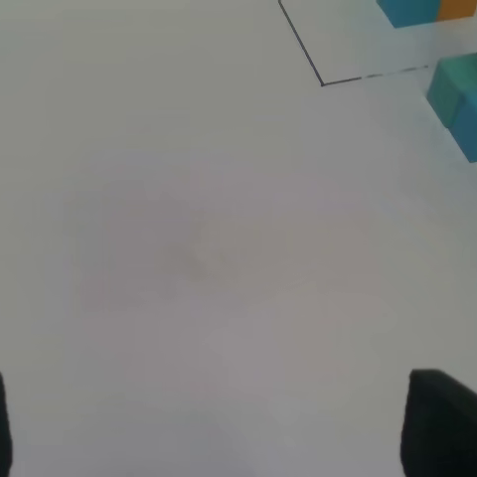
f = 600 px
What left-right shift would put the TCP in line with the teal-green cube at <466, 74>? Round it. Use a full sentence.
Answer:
To line the gripper up with the teal-green cube at <466, 74>, it needs to move 21 centimeters to the right.
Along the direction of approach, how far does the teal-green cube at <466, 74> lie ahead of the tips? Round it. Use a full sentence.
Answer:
The teal-green cube at <466, 74> lies ahead of the gripper tips, along the gripper axis, by 39 centimeters.
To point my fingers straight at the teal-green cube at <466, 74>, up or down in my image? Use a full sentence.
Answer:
The gripper, to aim squarely at the teal-green cube at <466, 74>, must move in the image up.
